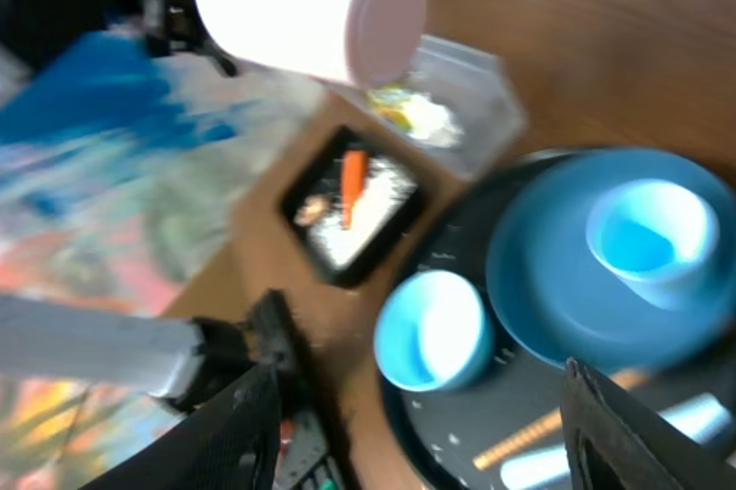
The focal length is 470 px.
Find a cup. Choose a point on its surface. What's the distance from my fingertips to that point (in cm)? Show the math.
Where the fingertips would meet: at (415, 400), depth ≈ 9.5 cm
Cup: at (652, 222), depth ≈ 35.3 cm
Forward = object depth - fingertip depth = 35.3 - 9.5 = 25.8 cm
Right of the fingertips ≈ 18.0 cm
Down from the fingertips ≈ -4.0 cm
Distance = sqrt(forward^2 + right^2 + down^2) = sqrt(25.8^2 + 18.0^2 + (-4.0)^2) = 31.7 cm
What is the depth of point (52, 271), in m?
0.929
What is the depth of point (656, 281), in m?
0.312
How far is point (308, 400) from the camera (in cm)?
53.9
